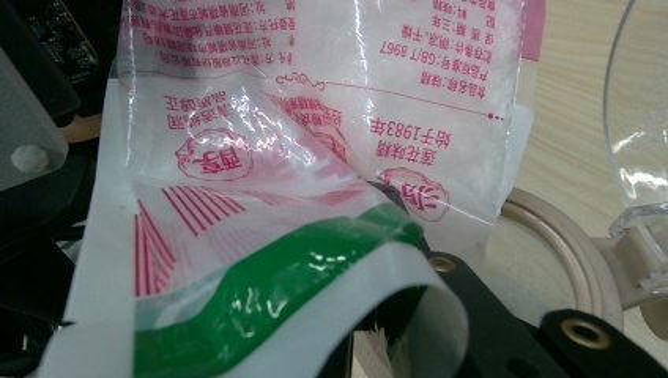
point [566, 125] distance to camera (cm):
22.5
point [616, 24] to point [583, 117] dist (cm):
9.7
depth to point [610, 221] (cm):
18.2
